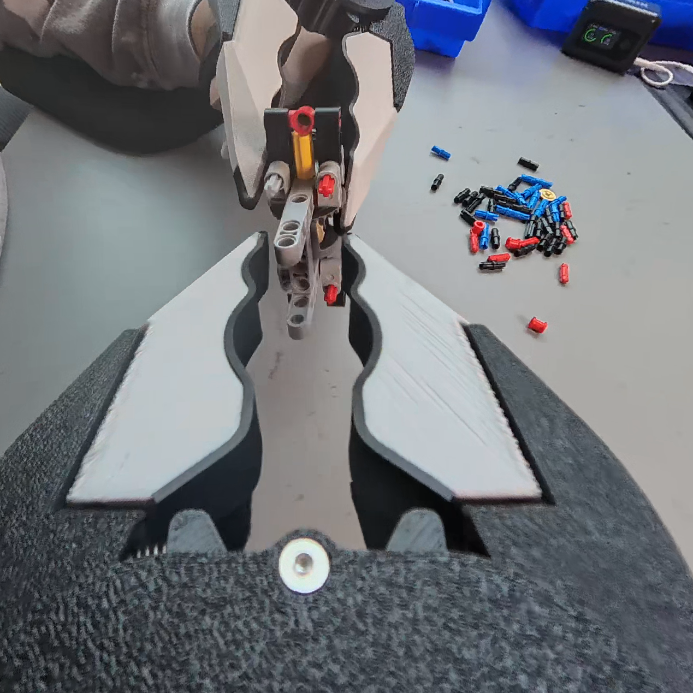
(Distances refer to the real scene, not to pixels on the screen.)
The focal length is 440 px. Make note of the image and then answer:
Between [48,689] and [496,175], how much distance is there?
0.374 metres

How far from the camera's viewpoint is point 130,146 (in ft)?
0.905

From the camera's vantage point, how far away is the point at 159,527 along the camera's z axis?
0.216ft

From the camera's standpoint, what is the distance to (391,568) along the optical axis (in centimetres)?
5.7

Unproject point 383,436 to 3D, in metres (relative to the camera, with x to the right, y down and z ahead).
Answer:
(0.005, 0.014, 0.075)

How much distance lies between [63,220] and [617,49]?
572 millimetres

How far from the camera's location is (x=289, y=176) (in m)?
0.143

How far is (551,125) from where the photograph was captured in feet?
1.308

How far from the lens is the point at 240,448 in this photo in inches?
2.82

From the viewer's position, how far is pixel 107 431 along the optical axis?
71mm

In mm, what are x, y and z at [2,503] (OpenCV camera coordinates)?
(-48, 22, 61)

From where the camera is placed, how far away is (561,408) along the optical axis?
82 millimetres

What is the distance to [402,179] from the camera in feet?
1.048

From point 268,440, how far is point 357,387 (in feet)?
0.436

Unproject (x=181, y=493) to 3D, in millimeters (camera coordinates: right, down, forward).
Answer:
(-24, 21, 66)
